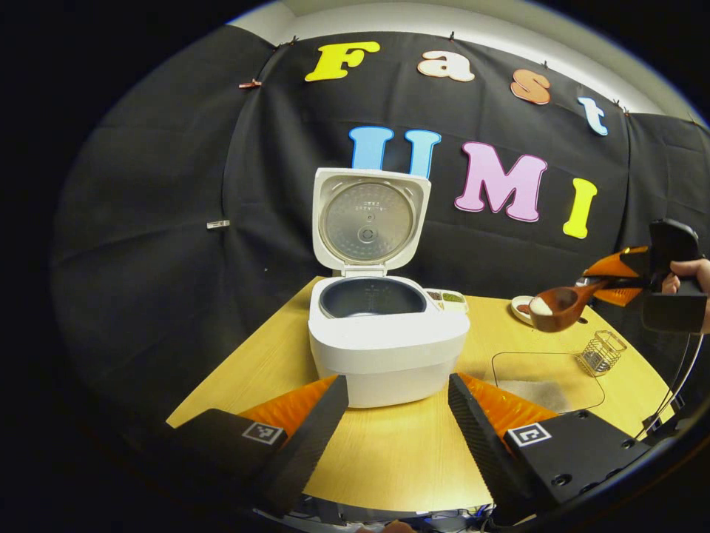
Query: distance from the surface at [304, 429] to the surface at [379, 195]?
Result: That's roughly 0.459 m.
Query: I'd like to know the distance between the surface at [490, 105] and the white rice cooker located at [387, 337].
Result: Around 0.967 m.
Query: how far is the surface at [320, 423] from the surface at [575, 394] in real life
Result: Just about 0.551 m.
